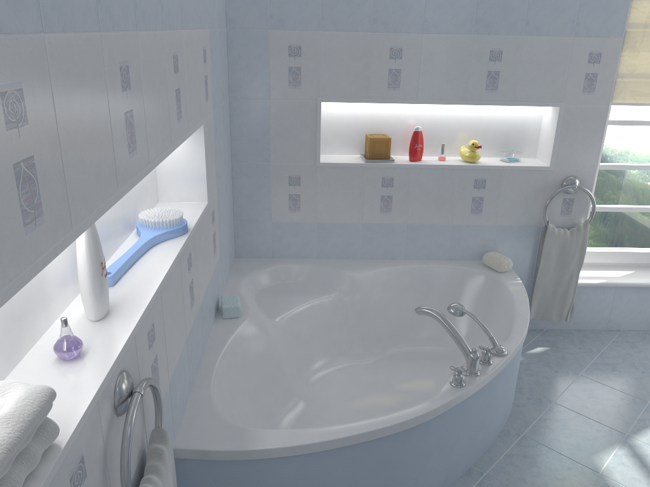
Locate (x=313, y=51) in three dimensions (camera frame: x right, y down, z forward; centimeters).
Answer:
(-6, -96, 281)

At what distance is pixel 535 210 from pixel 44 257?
2786 mm

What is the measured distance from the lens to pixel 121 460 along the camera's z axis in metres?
1.18

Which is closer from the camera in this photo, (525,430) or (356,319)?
(525,430)

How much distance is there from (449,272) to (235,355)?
1379 mm

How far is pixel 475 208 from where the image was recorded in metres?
3.13

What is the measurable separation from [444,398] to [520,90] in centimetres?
171

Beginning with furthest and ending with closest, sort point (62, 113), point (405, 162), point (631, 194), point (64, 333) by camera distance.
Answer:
point (631, 194) → point (405, 162) → point (64, 333) → point (62, 113)

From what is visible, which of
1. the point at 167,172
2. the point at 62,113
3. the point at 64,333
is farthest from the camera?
the point at 167,172

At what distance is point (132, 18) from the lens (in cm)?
131

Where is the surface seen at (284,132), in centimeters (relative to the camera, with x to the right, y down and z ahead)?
(-21, -58, 295)

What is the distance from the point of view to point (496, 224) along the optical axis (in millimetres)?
3162

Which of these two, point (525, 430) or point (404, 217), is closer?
point (525, 430)

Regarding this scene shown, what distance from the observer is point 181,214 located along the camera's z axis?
1949mm

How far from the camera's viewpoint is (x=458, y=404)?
2.09 meters

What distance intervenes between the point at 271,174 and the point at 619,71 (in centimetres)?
196

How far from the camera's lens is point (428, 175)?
3.05 meters

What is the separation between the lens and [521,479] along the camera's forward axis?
7.45 ft

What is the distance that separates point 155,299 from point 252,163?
160cm

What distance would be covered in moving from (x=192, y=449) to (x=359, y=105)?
80.0 inches

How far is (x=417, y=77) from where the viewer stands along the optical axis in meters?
2.87

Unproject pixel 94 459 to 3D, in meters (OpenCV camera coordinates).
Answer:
(-0.45, 0.43, 1.11)

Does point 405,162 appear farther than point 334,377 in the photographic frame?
Yes
